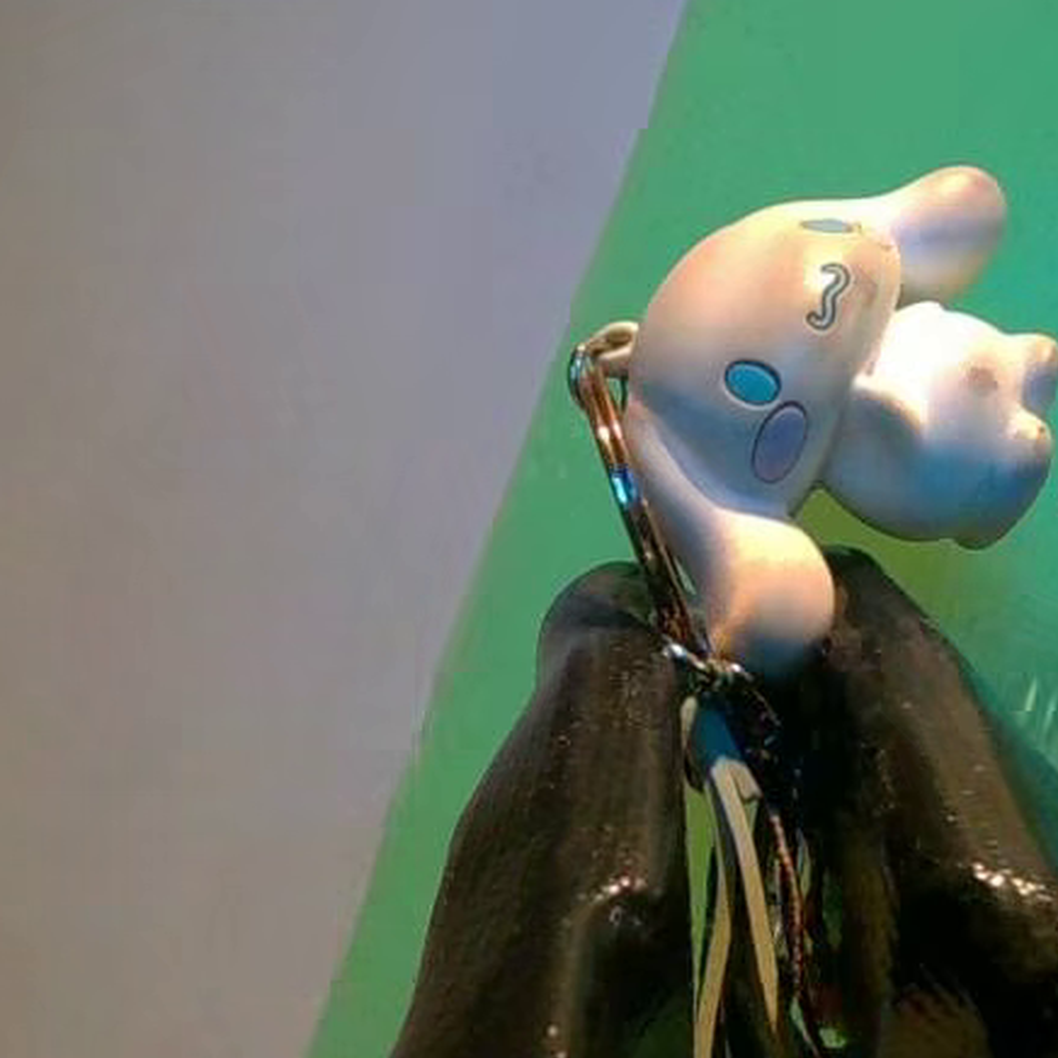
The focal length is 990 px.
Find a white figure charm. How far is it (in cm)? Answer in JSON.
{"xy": [801, 362], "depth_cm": 8.6}
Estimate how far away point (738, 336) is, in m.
0.086
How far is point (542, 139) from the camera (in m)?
0.186
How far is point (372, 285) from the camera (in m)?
0.195
